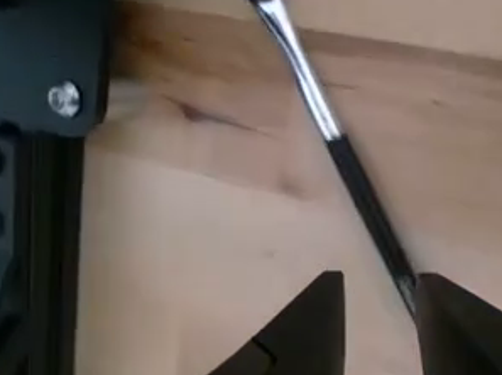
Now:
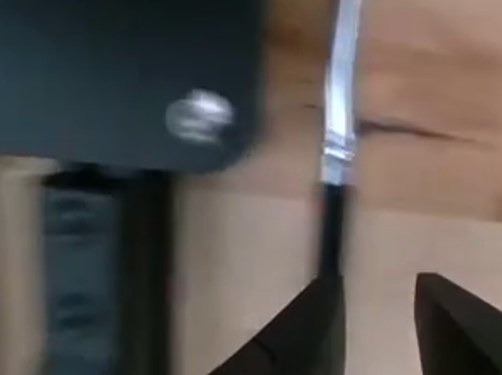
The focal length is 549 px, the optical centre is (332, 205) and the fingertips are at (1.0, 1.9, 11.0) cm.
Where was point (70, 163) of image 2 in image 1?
out of view
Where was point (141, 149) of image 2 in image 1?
[31, 115]
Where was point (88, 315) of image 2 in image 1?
out of view
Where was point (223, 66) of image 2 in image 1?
[84, 65]
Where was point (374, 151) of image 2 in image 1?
[204, 134]
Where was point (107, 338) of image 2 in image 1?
[10, 239]
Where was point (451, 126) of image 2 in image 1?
[253, 121]
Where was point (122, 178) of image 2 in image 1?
[25, 136]
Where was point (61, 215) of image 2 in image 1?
out of view
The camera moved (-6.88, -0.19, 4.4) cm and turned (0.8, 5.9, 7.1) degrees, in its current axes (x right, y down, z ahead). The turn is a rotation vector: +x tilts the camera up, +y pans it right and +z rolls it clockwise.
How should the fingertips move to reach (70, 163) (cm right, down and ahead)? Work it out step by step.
Same point in image 1: out of view, so can't triangulate
Depth ≈ 11.6 cm
Right of the camera = (x - centre x) * depth / focal length = (70 - 332) * 11.6 / 549 = -5.5 cm
Down from the camera = (y - centre y) * depth / focal length = (163 - 205) * 11.6 / 549 = -0.9 cm
From the fingertips = (right, down, depth) - fingertips = (-5.5, -0.9, 11.6) - (1.0, 1.9, 11.0) = (-6.5, -2.8, 0.6) cm
Between the fingers? no
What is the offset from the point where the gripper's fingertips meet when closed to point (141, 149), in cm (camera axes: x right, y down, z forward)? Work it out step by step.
Same point in image 1: (31, 115)
Lens distortion: small
With the camera's turn undone = (31, 115) rotated by (-0.8, -5.9, -7.1) degrees = (-56, 161)
Disparity in x = -56 - 141 = -197 px
Pixels from centre = -56 - 332 = -388 px
Depth = (focal length * move right - pixels from centre * move ahead) / disparity = (549 * (-6.88) - (-388) * 4.4) / (-197) = (-3777.12 - (-1707.2)) / (-197) = -2069.92 / (-197) = 10.5 cm
Right of the camera = (x - centre x) * depth / focal length = (141 - 332) * 10.5 / 549 = -3.7 cm
Down from the camera = (y - centre y) * depth / focal length = (149 - 205) * 10.5 / 549 = -1.1 cm
From the fingertips = (right, down, depth) - fingertips = (-3.7, -1.1, 10.5) - (1.0, 1.9, 11.0) = (-4.7, -3.0, -0.5) cm
Between the fingers? no
